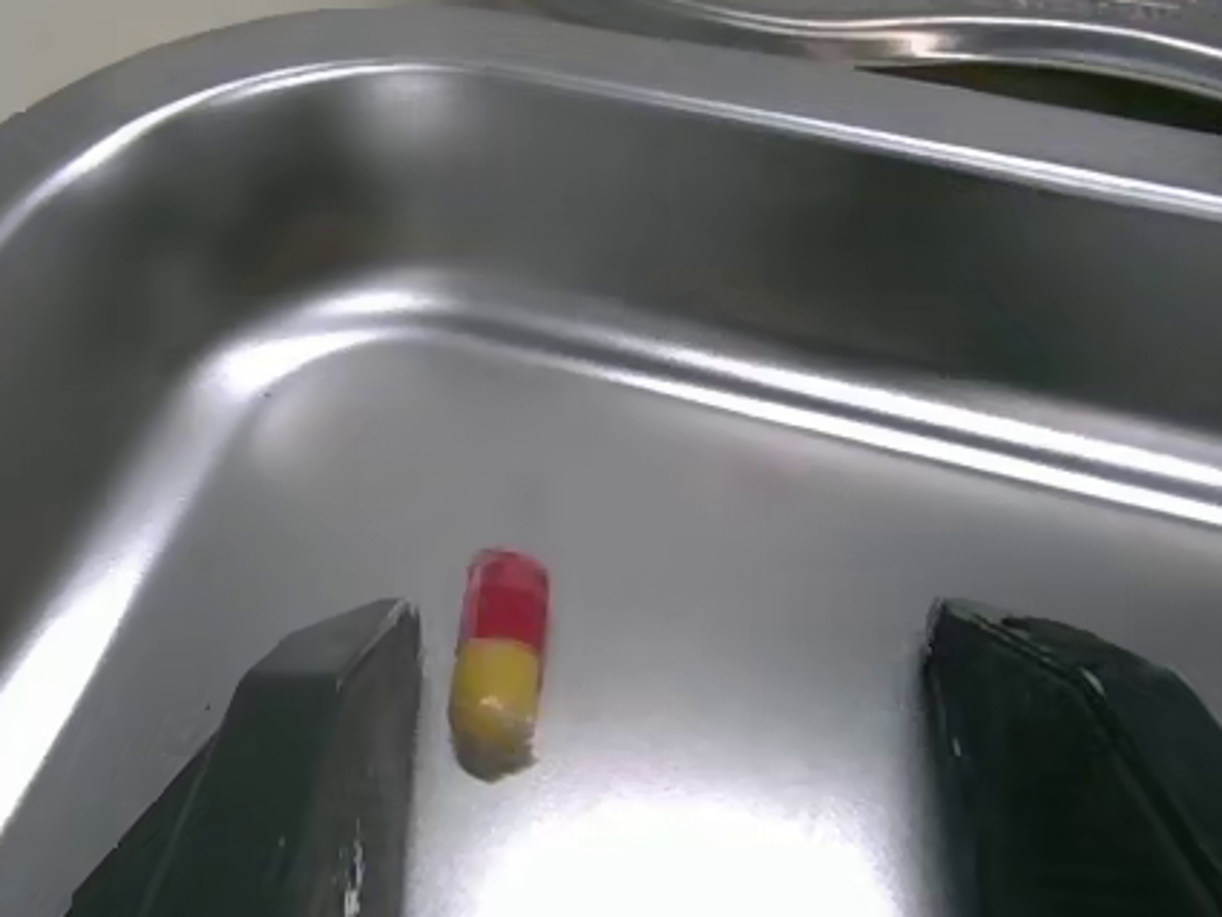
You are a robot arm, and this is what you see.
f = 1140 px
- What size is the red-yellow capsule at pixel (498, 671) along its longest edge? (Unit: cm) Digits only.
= 2.1
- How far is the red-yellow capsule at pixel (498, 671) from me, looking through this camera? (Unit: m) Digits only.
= 0.098
